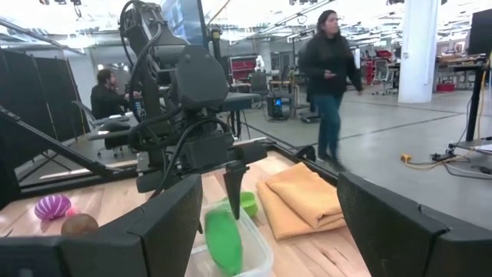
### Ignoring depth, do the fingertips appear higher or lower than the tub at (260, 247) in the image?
higher

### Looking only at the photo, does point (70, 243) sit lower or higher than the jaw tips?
lower

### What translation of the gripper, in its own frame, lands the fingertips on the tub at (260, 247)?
right by 0.5 centimetres, down by 17.7 centimetres, forward by 14.9 centimetres

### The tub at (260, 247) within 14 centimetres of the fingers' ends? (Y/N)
N

